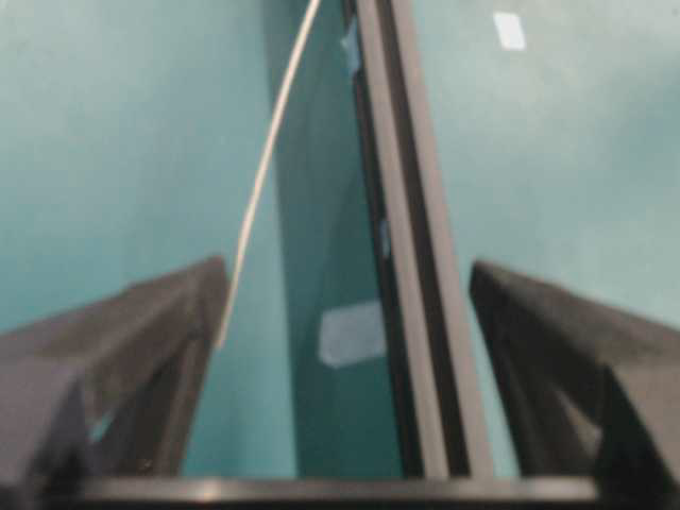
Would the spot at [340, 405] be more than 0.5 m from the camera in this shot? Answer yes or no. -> no
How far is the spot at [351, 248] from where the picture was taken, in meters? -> It's 0.234 m away.
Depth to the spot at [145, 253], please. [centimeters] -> 22.1 cm from the camera.
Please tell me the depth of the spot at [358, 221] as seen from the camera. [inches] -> I'd estimate 9.4 in.
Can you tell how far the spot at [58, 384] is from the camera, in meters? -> That's 0.071 m.
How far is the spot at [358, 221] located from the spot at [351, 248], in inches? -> I'd say 0.4 in.
